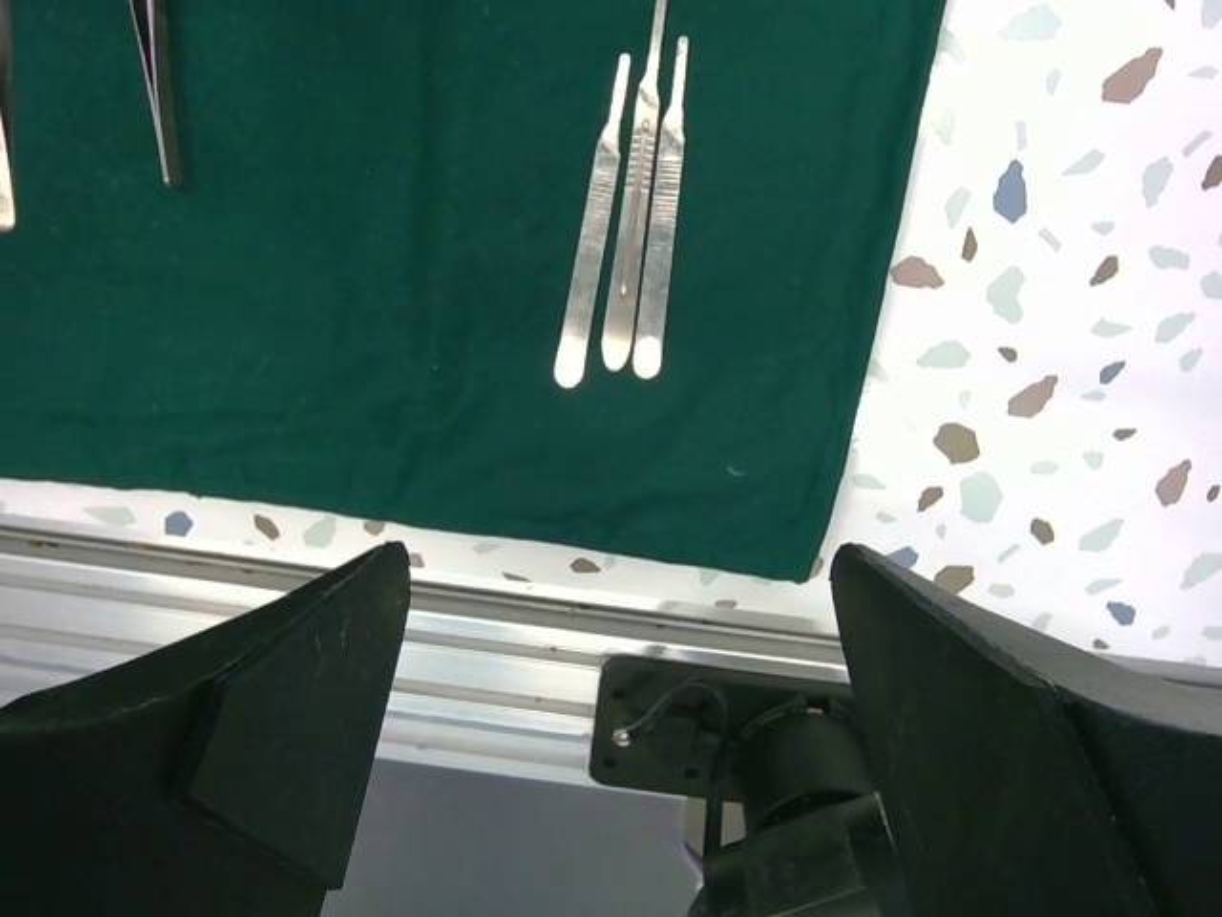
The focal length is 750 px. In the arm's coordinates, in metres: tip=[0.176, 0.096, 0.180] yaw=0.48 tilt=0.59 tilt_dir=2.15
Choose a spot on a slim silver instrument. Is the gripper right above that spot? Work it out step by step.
Slim silver instrument: at (604, 176)
Where the gripper would land: (650, 396)
Gap right in the image ~ -0.017 m
Gap up in the image ~ 0.086 m
Image right, in the arm's axes = (cos(yaw), sin(yaw)) = (cos(0.48), sin(0.48)) = (0.887, 0.462)
Image up, in the arm's axes = (-sin(yaw), cos(yaw)) = (-0.462, 0.887)
Move = gap right * image right + gap up * image up = -0.017 * (0.887, 0.462) + 0.086 * (-0.462, 0.887) = (-0.055, 0.068) m
New position = tip + move = (0.176, 0.096) + (-0.055, 0.068) = (0.121, 0.164) m
Distance to move = sqrt((-0.055)**2 + 0.068**2) = 0.087 m
Lined up (within 0.02 m)? 0.087 >= 0.02, so no
